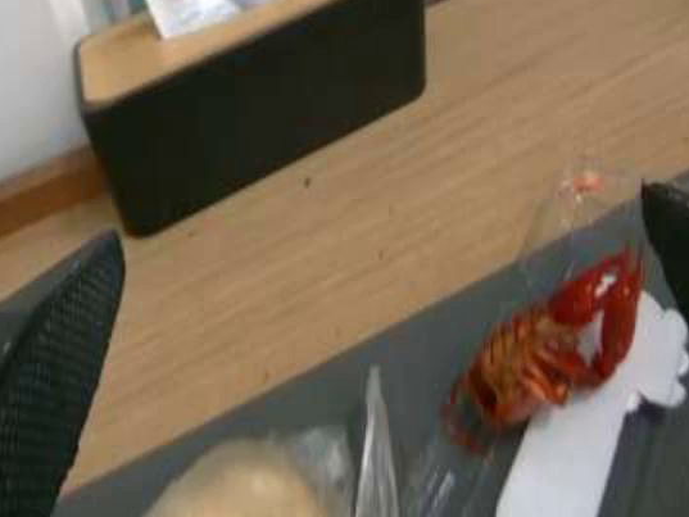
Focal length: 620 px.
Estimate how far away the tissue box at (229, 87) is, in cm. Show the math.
Actual size: about 23.1 cm
Opposite edges: (94, 146), (423, 4)
Apparent size = sqrt((423 - 94)^2 + (146 - 4)^2) = 358 px
Distance from the camera = focal length * actual size / apparent size = 620 * 23.1 / 358 = 40.0 cm
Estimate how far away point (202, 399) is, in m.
0.322
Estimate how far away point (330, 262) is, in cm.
37.1
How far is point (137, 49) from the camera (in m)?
0.406
